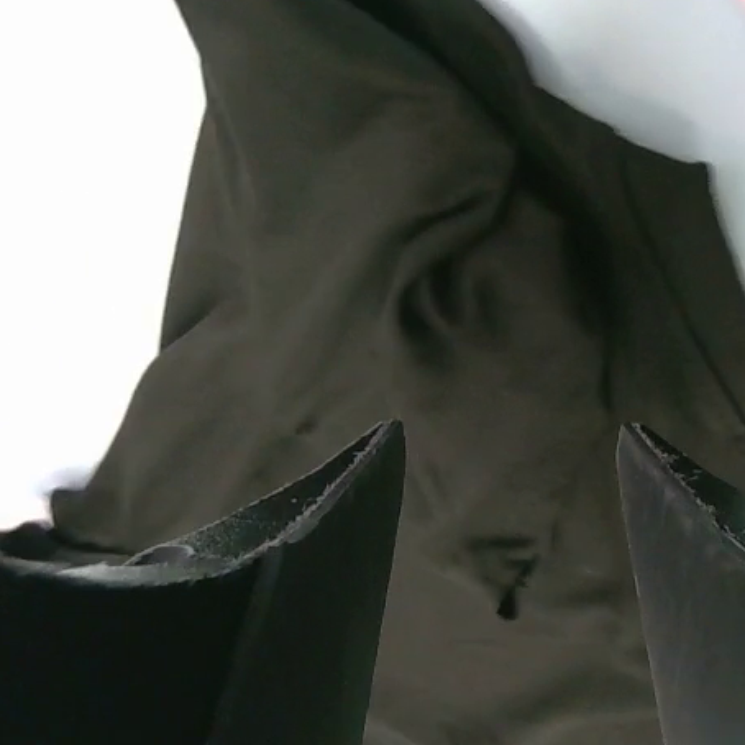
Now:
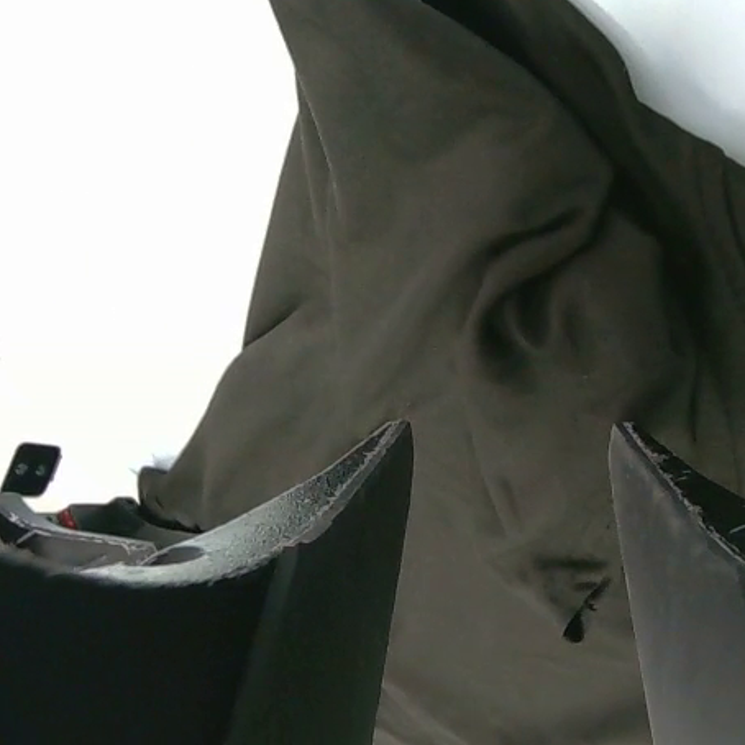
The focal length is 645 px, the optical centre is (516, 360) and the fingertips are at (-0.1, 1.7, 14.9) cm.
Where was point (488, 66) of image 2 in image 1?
[390, 51]
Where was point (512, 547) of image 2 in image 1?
[442, 530]
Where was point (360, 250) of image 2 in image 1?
[275, 241]
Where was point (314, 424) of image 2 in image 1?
[237, 425]
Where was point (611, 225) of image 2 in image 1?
[517, 205]
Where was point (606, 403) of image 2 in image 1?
[521, 377]
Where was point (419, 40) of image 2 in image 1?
[322, 26]
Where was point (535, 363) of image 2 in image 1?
[454, 344]
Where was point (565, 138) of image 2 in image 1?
[469, 121]
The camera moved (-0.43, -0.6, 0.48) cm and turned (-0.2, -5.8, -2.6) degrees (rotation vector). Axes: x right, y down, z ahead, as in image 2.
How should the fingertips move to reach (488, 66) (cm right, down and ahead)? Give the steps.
Match in image 1: (390, 51)
Lens distortion: small
Corrected for the turn = (390, 51) rotated by (0.2, 5.8, 2.6) degrees = (470, 49)
Parallax in x = 470 − 488 = -18 px
Pixels from centre = 470 − 516 = -46 px
Depth = (focal length × move right − pixels from centre × move ahead) ÷ parallax = (645 × (-0.43) − (-46) × 0.48) ÷ (-18) = (-277.35 − (-22.08)) ÷ (-18) = -255.27 ÷ (-18) = 14.2 cm
Right of the camera = (x − centre x) × depth ÷ focal length = (488 − 516) × 14.2 ÷ 645 = -0.6 cm
Down from the camera = (y − centre y) × depth ÷ focal length = (66 − 360) × 14.2 ÷ 645 = -6.5 cm
From the fingertips = (right, down, depth) − fingertips = (-0.6, -6.5, 14.2) − (-0.1, 1.7, 14.9) = (-0.5, -8.2, -0.7) cm
Would closing now pinch that exact spot? no
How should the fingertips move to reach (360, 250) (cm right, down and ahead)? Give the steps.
Match in image 1: (275, 241)
Lens distortion: small
Corrected for the turn = (275, 241) rotated by (0.2, 5.8, 2.6) degrees = (352, 233)
Parallax in y = 233 − 250 = -17 px
Pixels from centre = 233 − 360 = -127 px
Depth = (focal length × move down − pixels from centre × move ahead) ÷ parallax = (645 × (-0.6) − (-127) × 0.48) ÷ (-17) = (-387 − (-60.96)) ÷ (-17) = -326.04 ÷ (-17) = 19.2 cm
Right of the camera = (x − centre x) × depth ÷ focal length = (360 − 516) × 19.2 ÷ 645 = -4.6 cm
Down from the camera = (y − centre y) × depth ÷ focal length = (250 − 360) × 19.2 ÷ 645 = -3.3 cm
From the fingertips = (right, down, depth) − fingertips = (-4.6, -3.3, 19.2) − (-0.1, 1.7, 14.9) = (-4.5, -5.0, 4.3) cm
Would closing now pinch that exact spot? no
